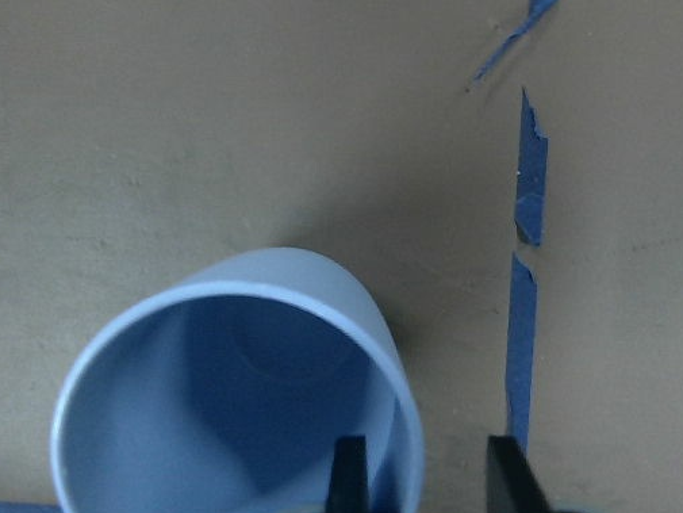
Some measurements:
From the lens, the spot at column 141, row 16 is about 22.2 cm away.
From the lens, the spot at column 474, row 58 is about 21.2 cm away.
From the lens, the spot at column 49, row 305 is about 24.5 cm away.
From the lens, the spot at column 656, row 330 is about 22.2 cm away.
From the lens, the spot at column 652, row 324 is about 22.1 cm away.
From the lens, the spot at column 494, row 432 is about 23.5 cm away.
